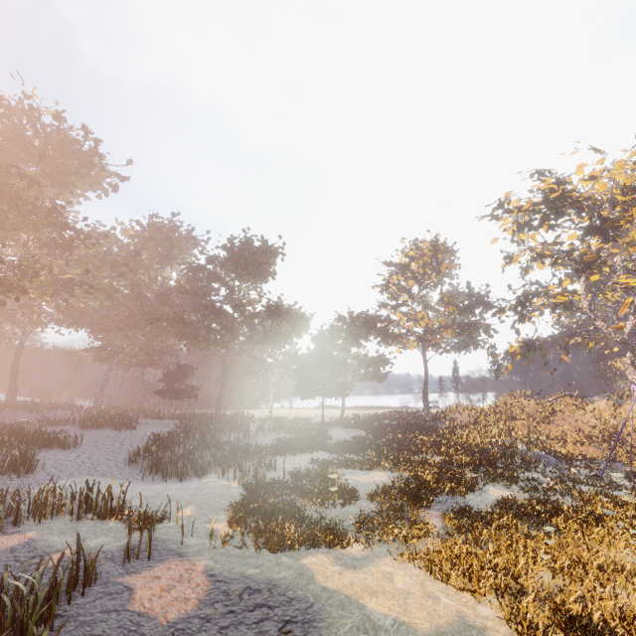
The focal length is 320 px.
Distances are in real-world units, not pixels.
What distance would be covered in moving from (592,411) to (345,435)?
24921 mm

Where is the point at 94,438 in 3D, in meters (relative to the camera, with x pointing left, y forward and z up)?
(20.27, 28.89, -10.97)

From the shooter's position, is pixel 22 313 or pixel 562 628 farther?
pixel 22 313

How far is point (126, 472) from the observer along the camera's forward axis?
19.9 meters

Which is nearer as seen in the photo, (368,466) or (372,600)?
(372,600)

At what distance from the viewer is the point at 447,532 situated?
35.6 feet

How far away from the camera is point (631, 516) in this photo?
12109 millimetres

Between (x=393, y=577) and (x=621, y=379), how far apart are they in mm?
71489

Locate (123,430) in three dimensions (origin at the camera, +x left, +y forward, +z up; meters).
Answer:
(20.54, 33.62, -11.93)

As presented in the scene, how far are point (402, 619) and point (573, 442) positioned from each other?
1312 inches

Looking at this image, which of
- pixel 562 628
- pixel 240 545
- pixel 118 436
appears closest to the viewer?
pixel 562 628

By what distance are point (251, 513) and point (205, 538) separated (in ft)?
7.78

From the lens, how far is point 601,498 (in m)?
13.5

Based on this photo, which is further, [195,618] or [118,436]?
[118,436]

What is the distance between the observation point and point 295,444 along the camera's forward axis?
25.5 m

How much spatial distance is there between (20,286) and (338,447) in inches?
1126

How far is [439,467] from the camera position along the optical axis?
1869 centimetres

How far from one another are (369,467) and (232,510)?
969 cm

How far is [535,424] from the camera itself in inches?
1329

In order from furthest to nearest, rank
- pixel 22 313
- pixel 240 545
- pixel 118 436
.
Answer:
pixel 22 313, pixel 118 436, pixel 240 545

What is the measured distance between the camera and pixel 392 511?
12695 millimetres

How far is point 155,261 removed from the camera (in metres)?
59.4

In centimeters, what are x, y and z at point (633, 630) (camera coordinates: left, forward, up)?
(-610, 614, -604)
